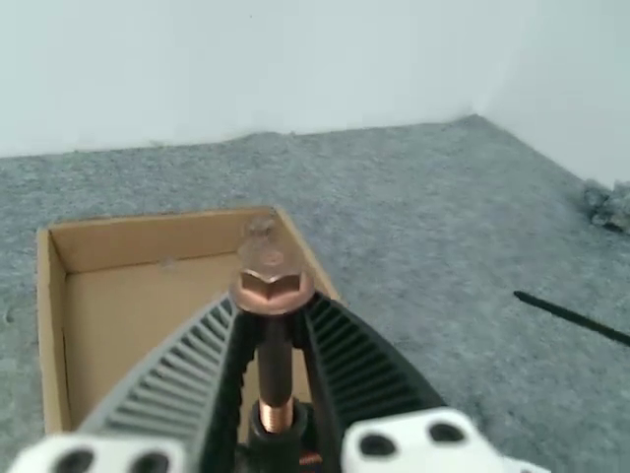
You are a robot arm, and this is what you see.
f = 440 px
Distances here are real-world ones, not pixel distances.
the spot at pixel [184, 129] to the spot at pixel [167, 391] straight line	16 in.
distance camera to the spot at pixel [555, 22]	23 in.
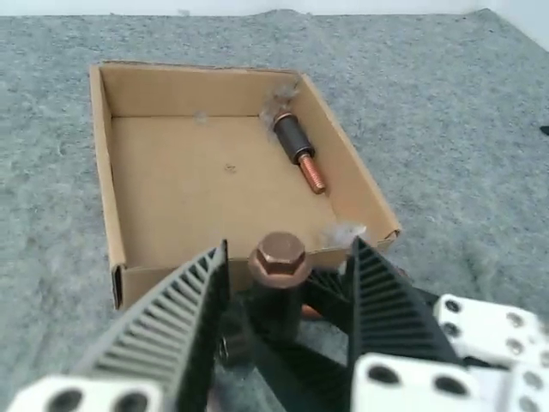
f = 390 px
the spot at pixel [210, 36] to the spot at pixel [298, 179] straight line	8 in.
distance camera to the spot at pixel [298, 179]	11 in.
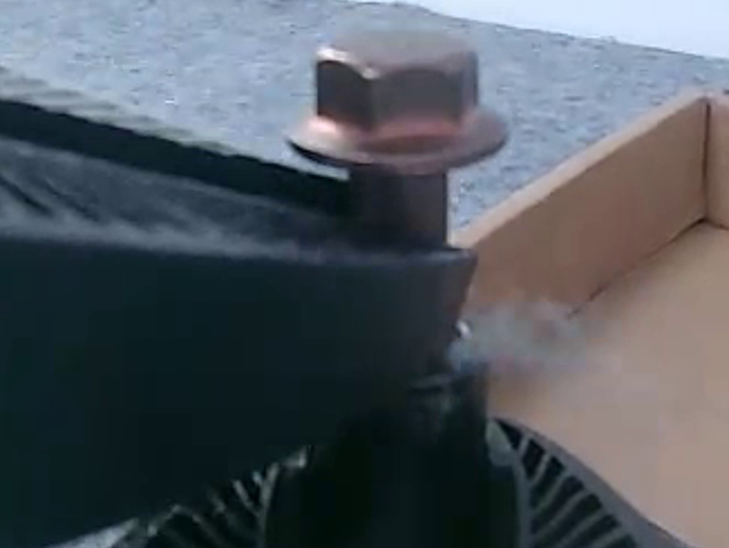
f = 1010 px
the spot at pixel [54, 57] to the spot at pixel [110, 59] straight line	1 in.
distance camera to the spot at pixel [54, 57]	18 in.
